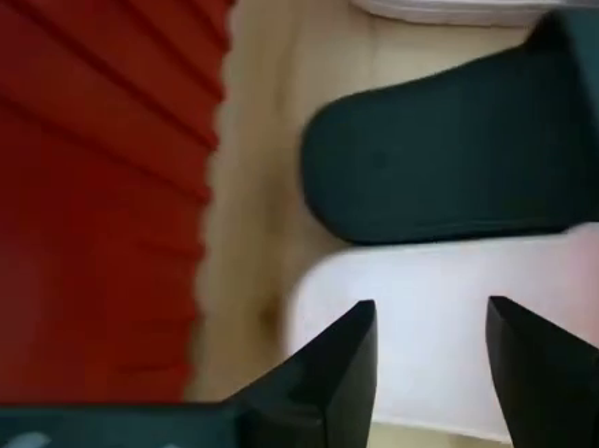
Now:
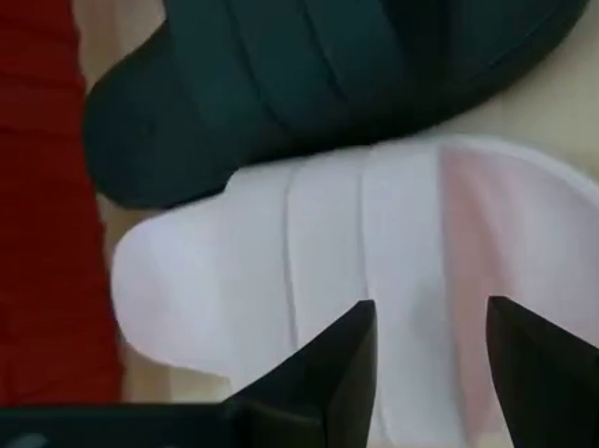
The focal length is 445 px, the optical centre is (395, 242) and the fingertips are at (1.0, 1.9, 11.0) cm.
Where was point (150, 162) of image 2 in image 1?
[373, 192]
